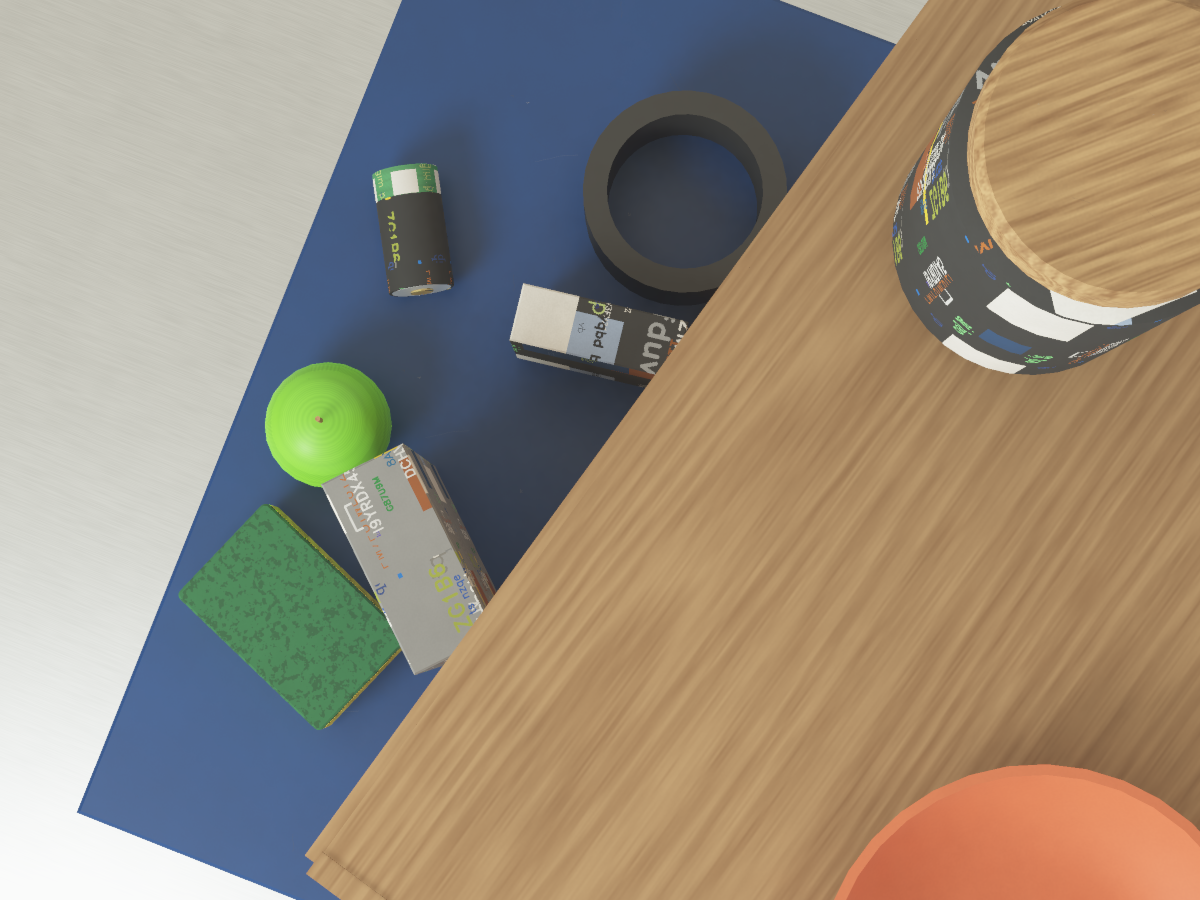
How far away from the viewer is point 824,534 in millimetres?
657

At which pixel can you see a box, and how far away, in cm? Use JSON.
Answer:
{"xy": [592, 336], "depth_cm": 104.5}

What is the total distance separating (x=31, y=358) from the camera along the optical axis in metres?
1.823

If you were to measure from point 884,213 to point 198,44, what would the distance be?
4.187 feet

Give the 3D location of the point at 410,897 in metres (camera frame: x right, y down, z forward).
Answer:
(-0.056, 0.132, 0.651)

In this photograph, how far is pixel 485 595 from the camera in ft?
3.298

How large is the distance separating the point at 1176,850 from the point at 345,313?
60.3 centimetres

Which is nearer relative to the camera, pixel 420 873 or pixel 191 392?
pixel 420 873

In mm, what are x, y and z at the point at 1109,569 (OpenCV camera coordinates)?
(151, 35, 655)

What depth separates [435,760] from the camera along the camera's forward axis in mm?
654

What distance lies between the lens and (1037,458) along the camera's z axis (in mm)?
658

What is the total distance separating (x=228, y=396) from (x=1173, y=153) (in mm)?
1371

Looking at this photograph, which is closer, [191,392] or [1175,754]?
[1175,754]

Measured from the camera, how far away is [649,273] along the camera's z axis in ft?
3.530

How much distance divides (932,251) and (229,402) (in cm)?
129.0

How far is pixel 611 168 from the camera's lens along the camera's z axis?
1.085 m

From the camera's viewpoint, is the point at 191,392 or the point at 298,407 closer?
the point at 298,407

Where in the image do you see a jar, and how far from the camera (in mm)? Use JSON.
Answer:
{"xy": [1061, 190], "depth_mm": 519}

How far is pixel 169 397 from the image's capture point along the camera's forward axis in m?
1.819
